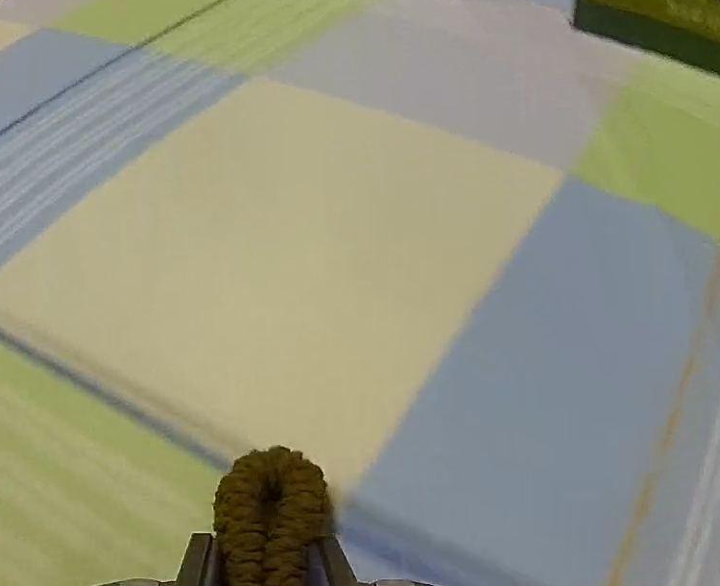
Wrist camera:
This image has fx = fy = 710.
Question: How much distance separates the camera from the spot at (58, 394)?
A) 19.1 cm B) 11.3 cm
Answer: A)

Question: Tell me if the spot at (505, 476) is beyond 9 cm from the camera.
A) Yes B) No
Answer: A)

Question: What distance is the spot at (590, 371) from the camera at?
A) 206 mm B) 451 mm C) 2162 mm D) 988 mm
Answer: A)

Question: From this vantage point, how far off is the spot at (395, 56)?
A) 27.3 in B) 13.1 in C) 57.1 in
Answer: B)

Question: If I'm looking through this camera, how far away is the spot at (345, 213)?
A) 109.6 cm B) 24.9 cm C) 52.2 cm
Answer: B)

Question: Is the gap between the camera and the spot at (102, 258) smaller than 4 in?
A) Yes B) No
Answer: B)

